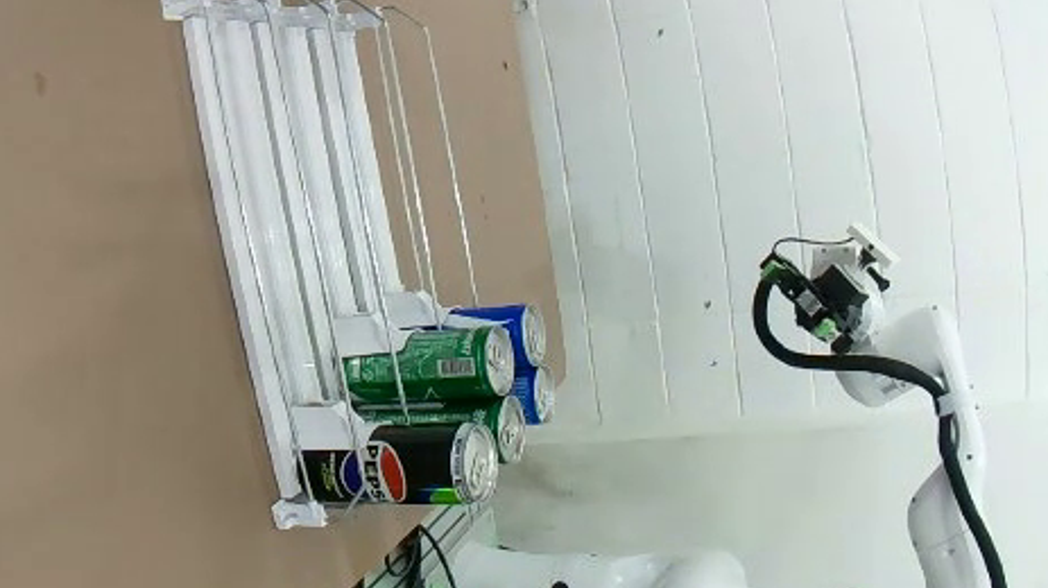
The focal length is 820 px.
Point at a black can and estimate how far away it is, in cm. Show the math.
Pixel: (417, 464)
Opposite edges: (302, 463), (496, 463)
Apparent size = 496 - 302 = 194 px
Physical size ≈ 13.8 cm
Depth = focal length × physical size / apparent size = 820 × 13.8 / 194 = 58.3 cm
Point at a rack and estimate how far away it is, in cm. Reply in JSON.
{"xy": [281, 93], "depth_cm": 58.2}
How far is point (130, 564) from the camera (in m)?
0.440
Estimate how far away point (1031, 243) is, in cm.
159.3
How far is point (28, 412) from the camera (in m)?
0.383
